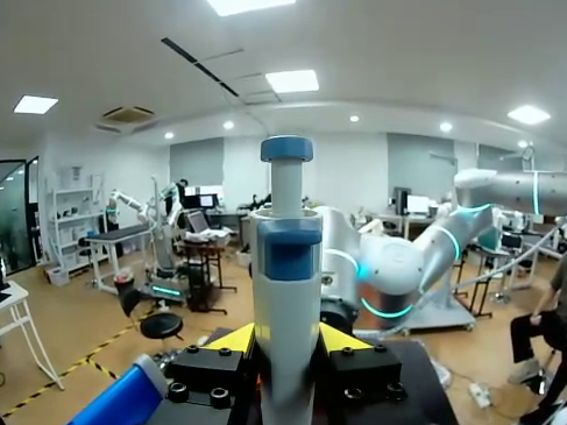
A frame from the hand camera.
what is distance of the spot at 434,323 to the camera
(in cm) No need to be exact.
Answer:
about 176 centimeters
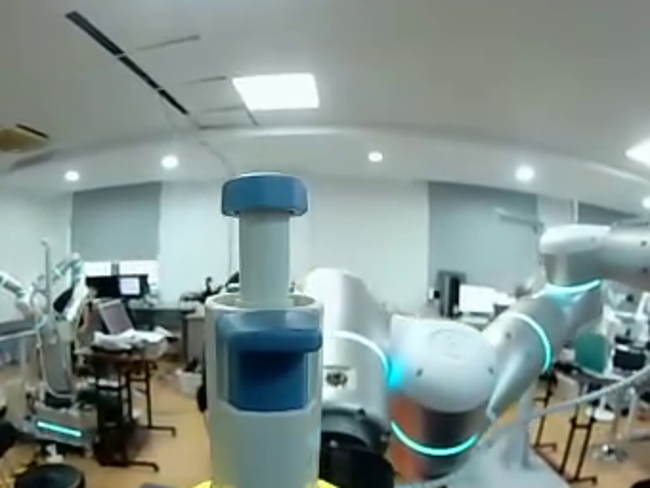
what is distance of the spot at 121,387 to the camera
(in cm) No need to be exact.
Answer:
about 248 centimeters
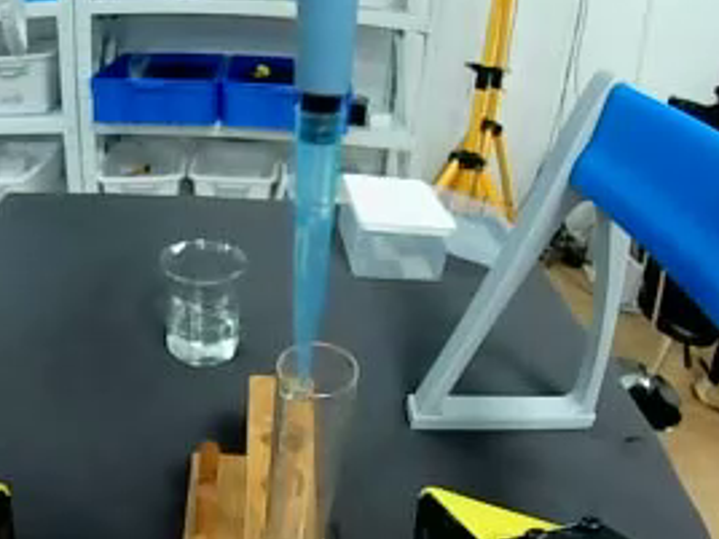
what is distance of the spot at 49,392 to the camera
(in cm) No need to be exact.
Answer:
about 37 centimeters
